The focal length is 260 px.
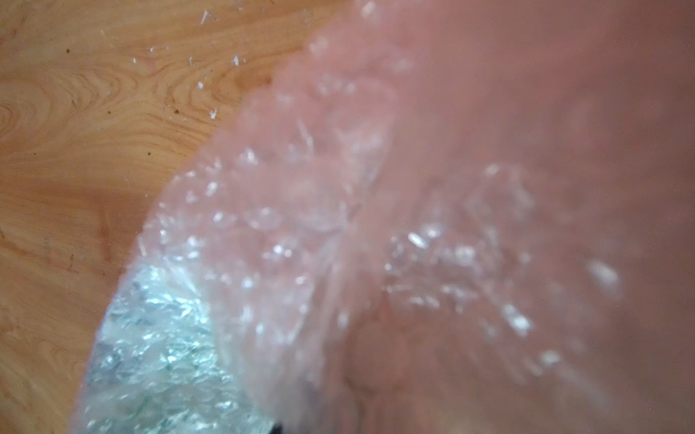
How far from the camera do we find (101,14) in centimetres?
17.9

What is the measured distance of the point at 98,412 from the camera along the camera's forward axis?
105mm

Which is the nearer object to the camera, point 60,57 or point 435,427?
point 435,427

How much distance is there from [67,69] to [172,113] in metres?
0.139

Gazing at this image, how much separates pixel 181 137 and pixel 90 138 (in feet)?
0.351

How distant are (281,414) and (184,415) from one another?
0.072m

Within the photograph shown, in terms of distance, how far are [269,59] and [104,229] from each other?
18.1 cm

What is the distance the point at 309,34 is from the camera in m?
0.110

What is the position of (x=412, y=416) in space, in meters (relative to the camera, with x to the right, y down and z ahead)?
(0.016, 0.046, 0.064)

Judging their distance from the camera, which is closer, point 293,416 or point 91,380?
point 293,416

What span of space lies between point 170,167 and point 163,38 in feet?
0.233

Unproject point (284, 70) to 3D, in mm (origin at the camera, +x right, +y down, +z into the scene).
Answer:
(-29, -62, 116)

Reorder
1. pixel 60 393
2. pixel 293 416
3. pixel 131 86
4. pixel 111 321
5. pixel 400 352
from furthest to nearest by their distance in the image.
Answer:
pixel 60 393, pixel 131 86, pixel 111 321, pixel 400 352, pixel 293 416

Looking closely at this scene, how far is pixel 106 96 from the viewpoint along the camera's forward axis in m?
0.181

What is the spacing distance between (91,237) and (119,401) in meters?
0.154

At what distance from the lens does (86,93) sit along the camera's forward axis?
193mm

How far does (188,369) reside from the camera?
107mm

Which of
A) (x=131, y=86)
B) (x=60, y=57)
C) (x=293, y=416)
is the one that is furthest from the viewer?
(x=60, y=57)

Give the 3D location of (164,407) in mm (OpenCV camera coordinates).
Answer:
(-76, 74, 106)

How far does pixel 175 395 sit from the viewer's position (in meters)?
0.106

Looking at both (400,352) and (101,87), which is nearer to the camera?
(400,352)

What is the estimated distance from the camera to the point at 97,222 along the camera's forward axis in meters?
0.196

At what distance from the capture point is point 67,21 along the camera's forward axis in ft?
0.652
